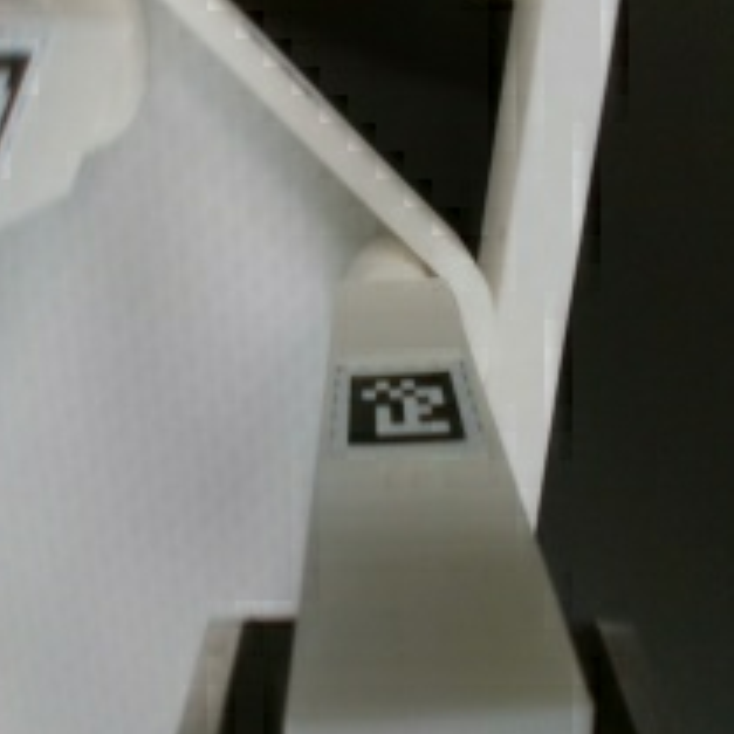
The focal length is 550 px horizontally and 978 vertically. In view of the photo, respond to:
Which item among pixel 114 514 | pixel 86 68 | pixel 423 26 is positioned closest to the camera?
pixel 86 68

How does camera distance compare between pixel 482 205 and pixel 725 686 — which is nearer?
pixel 482 205

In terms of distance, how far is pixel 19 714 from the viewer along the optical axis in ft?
0.68

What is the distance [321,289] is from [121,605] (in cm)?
9.7

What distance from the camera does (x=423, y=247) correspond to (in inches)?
5.44

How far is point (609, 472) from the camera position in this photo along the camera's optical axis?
0.20 meters

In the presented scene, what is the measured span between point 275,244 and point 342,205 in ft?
0.07

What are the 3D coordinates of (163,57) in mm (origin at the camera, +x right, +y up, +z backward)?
(-62, 53, -171)

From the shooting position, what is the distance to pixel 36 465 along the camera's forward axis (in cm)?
19.2

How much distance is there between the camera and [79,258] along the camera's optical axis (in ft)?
0.59

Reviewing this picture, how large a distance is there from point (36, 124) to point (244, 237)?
0.207ft

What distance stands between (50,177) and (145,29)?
0.04m

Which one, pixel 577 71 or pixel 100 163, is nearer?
pixel 577 71

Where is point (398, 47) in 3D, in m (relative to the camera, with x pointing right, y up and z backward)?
(0.010, 0.055, -0.171)

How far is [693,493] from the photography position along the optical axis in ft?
0.65

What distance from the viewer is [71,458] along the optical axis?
19.1cm

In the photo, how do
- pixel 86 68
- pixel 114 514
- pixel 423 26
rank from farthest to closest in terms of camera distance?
pixel 114 514
pixel 423 26
pixel 86 68

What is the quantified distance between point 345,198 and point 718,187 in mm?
122

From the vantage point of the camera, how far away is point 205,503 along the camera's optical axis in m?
0.19

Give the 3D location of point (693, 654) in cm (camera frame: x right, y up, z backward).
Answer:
(12.4, -6.2, -20.8)

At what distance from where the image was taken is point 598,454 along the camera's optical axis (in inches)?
7.65
